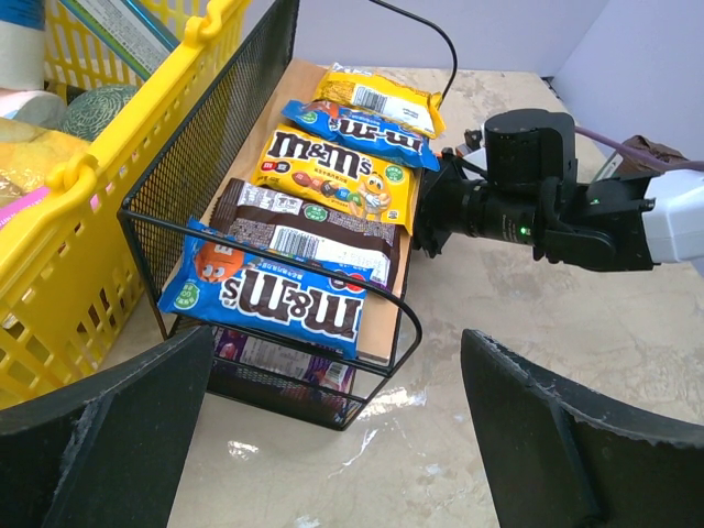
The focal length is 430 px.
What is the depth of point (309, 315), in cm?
25.3
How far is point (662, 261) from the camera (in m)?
0.325
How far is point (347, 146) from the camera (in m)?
0.352
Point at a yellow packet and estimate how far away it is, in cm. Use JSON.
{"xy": [309, 167], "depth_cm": 32.1}
